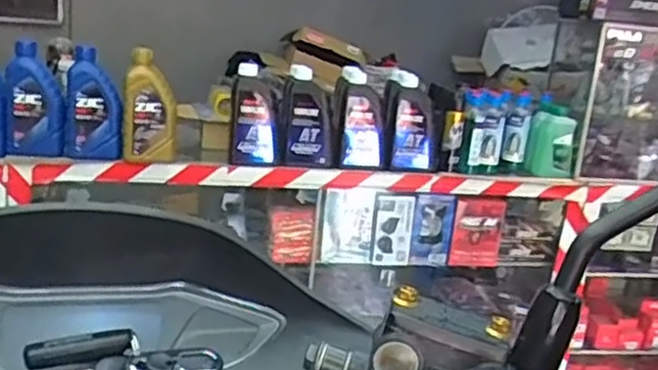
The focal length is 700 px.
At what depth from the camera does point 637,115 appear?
169.0 centimetres

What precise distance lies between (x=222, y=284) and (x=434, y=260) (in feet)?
4.150

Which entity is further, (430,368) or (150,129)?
(150,129)

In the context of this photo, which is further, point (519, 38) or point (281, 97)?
point (519, 38)

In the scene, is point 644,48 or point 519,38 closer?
point 644,48

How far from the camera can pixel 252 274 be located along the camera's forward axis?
20.06 inches

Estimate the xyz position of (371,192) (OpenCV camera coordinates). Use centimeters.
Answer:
(10.1, 1.7, 165.3)

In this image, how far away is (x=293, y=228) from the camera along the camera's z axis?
164.6cm

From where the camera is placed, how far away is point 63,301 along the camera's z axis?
0.507 meters

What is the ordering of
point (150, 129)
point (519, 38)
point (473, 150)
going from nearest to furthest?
point (150, 129), point (473, 150), point (519, 38)

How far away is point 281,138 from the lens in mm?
1582

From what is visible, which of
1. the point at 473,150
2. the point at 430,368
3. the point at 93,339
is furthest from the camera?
the point at 473,150

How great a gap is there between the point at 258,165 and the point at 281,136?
8.7 centimetres

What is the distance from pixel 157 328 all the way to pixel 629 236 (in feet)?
5.182

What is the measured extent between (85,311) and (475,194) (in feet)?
4.278

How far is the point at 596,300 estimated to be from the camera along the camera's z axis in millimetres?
1894

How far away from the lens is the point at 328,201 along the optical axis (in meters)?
1.654

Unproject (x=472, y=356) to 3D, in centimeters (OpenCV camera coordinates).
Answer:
(5.9, 7.0, 28.6)

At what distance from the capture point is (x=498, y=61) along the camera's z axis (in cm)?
278.2

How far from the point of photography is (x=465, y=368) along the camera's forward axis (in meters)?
0.286

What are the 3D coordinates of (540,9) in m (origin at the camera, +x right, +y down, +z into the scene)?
(0.811, -0.676, 2.690)

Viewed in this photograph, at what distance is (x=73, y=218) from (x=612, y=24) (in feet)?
4.725

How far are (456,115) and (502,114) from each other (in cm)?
11.8
